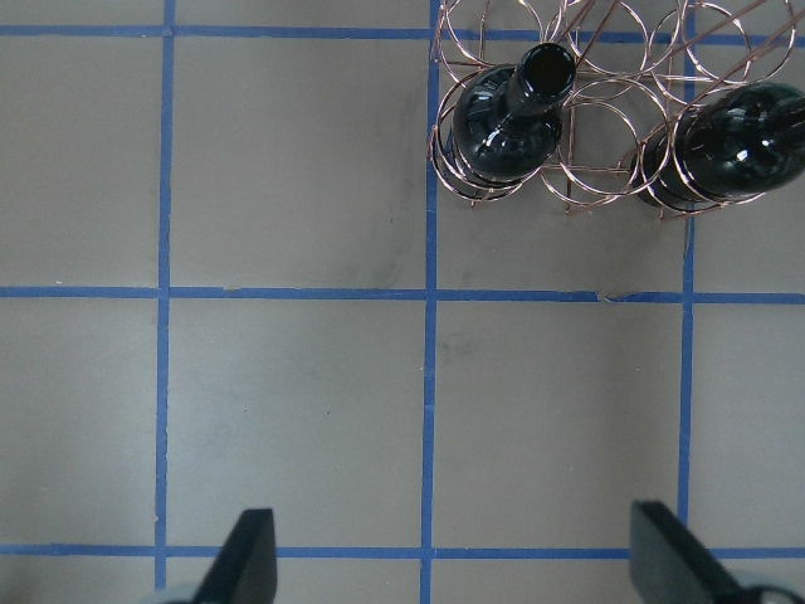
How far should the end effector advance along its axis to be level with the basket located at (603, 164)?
15.3 inches.
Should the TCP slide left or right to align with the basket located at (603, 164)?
Right.
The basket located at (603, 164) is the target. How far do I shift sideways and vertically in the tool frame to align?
6.6 inches to the right; 5.9 inches up.
